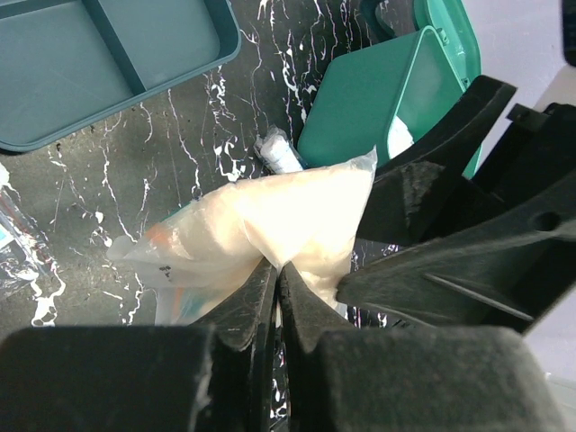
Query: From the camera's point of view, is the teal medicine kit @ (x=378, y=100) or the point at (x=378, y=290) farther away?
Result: the teal medicine kit @ (x=378, y=100)
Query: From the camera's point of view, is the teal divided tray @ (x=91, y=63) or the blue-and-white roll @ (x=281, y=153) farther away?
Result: the blue-and-white roll
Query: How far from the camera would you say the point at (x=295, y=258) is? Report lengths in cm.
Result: about 13.9 centimeters
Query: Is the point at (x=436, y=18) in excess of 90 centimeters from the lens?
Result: nope
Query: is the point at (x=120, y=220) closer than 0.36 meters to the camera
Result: yep
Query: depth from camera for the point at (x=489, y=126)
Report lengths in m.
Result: about 0.177 meters
